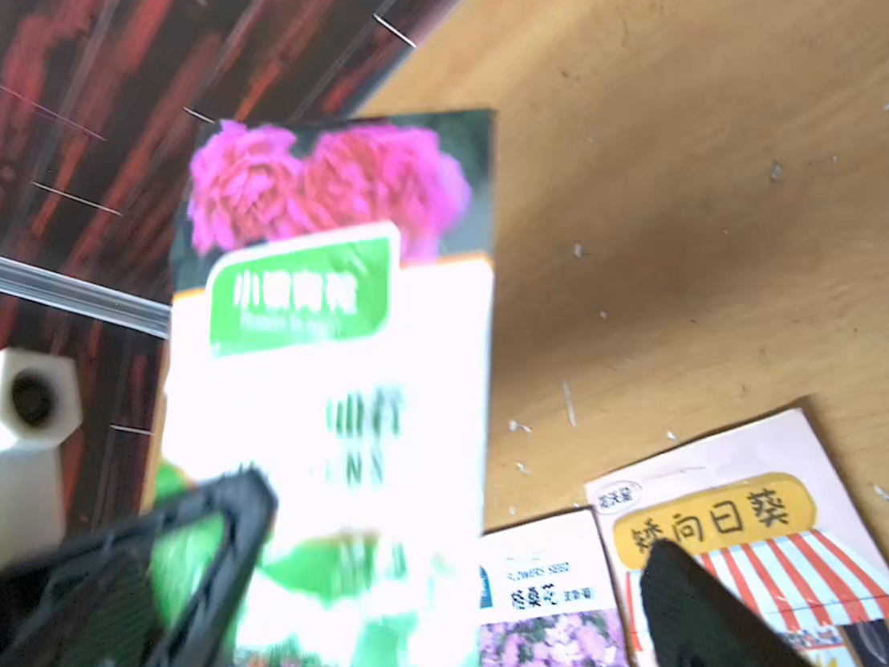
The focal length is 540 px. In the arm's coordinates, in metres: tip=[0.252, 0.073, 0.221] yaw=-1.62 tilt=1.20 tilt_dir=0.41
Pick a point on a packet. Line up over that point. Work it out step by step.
Packet: pixel (326, 384)
Spot straight below the gripper: (788, 595)
Offset right in the image ≈ -0.038 m
Offset up in the image ≈ 0.045 m
Image right, in the arm's axes = (cos(yaw), sin(yaw)) = (cos(-1.62), sin(-1.62)) = (-0.049, -0.999)
Image up, in the arm's axes = (-sin(yaw), cos(yaw)) = (0.999, -0.049)
Move = offset right * image right + offset up * image up = -0.038 * (-0.049, -0.999) + 0.045 * (0.999, -0.049) = (0.047, 0.036) m
Target = tip + move = (0.252, 0.073) + (0.047, 0.036) = (0.299, 0.109) m
Distance to move = sqrt(0.047^2 + 0.036^2) = 0.059 m
Already lined up (within 0.02 m)? 0.059 >= 0.02, so no
